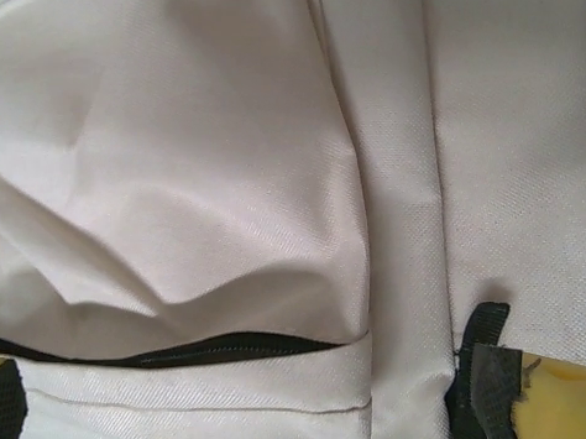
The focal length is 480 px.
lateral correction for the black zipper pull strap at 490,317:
right
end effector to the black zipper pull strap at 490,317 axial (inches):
1.8
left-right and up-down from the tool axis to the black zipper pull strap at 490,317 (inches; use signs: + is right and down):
[2.9, 1.0]
